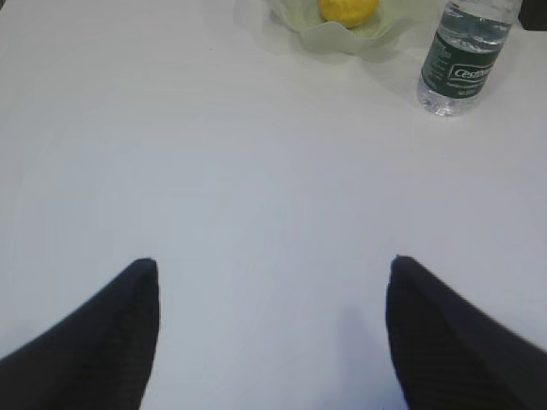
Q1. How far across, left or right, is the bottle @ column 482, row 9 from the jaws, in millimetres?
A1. 168 millimetres to the right

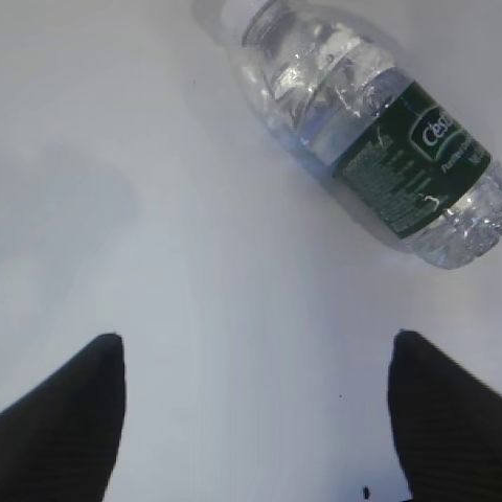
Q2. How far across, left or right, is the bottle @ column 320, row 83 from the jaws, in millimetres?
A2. 33 millimetres to the right

